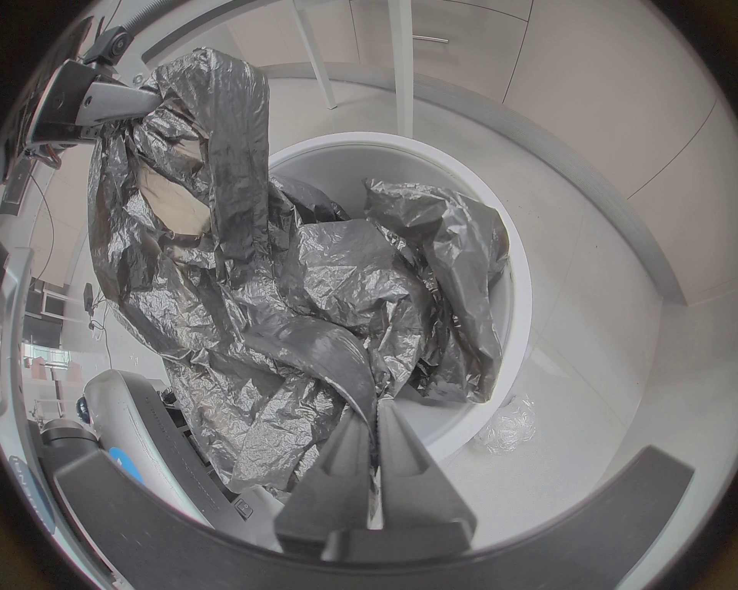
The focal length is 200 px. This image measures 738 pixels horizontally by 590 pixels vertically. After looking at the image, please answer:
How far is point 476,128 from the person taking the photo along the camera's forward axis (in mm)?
422

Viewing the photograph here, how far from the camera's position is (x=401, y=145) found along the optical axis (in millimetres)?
117

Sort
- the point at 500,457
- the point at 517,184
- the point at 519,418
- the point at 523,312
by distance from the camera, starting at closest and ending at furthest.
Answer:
the point at 523,312
the point at 519,418
the point at 500,457
the point at 517,184

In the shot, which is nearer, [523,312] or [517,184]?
[523,312]

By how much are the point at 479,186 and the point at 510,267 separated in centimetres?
5.6

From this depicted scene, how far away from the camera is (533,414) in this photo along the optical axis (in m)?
0.230

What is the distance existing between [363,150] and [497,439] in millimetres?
377

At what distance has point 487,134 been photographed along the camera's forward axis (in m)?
0.414

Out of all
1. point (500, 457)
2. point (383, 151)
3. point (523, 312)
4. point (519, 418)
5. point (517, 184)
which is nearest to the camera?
point (523, 312)

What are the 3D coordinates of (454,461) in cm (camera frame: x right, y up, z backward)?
(14.8, -28.7, -26.5)

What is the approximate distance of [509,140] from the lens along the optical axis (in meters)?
0.404

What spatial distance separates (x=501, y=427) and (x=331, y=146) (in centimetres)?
38.7

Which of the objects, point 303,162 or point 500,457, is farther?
point 500,457

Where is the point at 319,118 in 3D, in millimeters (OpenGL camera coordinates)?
(-157, 564, -494)

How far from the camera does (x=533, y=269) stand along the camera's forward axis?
1.075ft

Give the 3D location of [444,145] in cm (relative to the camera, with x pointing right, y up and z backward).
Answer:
(19.2, 38.2, -41.5)

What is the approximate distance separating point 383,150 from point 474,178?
6.6 cm

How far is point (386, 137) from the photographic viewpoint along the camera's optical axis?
4.69 inches

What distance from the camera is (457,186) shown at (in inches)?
4.65

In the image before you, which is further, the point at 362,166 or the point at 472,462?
the point at 472,462

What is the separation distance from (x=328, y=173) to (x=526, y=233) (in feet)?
1.376

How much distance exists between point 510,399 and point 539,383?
0.233ft

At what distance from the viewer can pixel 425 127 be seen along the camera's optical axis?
436mm
